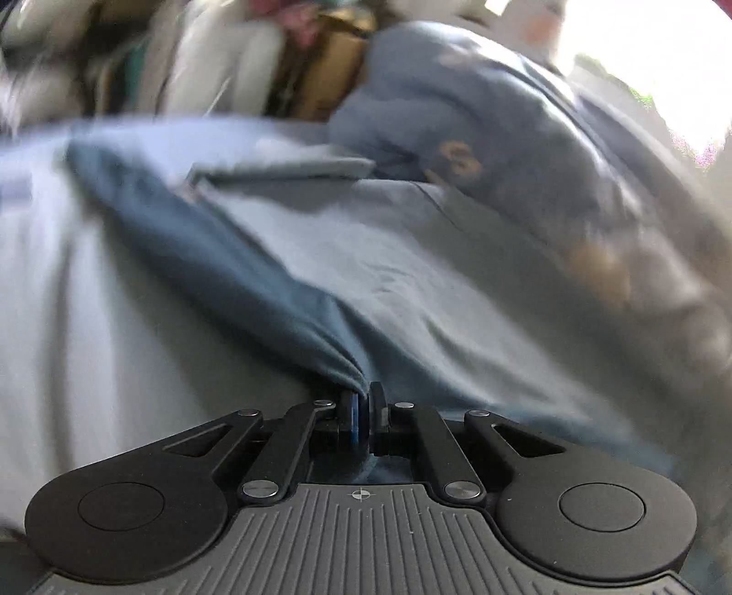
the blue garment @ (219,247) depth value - 21.8 centimetres
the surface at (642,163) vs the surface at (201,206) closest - The surface at (201,206)
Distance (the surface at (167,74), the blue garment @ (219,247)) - 75.1 centimetres
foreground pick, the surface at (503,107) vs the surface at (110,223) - The surface at (110,223)
